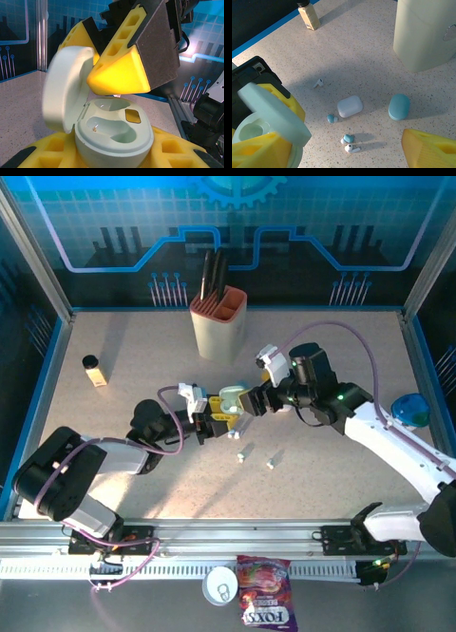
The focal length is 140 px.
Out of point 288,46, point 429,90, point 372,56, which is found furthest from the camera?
point 288,46

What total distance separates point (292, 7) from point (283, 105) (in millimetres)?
695

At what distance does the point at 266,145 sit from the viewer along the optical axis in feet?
0.225

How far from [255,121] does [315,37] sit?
1.469 feet

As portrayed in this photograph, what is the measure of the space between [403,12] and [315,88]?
0.283 m

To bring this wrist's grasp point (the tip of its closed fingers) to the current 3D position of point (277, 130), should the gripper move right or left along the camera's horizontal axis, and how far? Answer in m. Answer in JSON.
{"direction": "left", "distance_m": 0.037}

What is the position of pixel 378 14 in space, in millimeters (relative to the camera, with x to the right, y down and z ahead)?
(123, -259, 499)

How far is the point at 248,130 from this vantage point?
0.109 metres

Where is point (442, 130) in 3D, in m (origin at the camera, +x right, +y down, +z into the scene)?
(0.202, 0.094, 0.279)

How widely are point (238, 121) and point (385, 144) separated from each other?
260 mm

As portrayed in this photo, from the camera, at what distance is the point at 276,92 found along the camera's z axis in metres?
0.130

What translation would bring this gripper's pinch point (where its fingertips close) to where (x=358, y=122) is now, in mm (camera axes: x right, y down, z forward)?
(31, 52, 228)

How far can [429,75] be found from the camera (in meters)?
0.344

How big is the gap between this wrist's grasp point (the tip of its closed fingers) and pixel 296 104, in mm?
62

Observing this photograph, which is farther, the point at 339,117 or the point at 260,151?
the point at 339,117

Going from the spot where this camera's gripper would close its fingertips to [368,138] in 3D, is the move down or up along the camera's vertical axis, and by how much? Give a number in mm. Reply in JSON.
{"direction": "down", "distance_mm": 82}

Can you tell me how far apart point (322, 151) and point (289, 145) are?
240 mm

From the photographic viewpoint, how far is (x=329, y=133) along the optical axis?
12.65 inches

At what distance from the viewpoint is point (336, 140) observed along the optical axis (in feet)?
1.018

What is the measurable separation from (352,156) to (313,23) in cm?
45.4

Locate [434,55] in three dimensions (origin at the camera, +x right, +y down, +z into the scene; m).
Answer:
(0.200, -0.066, 0.303)

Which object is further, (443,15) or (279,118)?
(443,15)

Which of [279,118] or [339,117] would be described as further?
[339,117]

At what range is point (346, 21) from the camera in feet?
1.689

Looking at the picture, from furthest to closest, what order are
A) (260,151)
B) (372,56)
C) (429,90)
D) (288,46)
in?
1. (288,46)
2. (372,56)
3. (429,90)
4. (260,151)

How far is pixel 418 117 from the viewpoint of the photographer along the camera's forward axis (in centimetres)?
30.1

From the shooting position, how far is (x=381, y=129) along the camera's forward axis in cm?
30.3
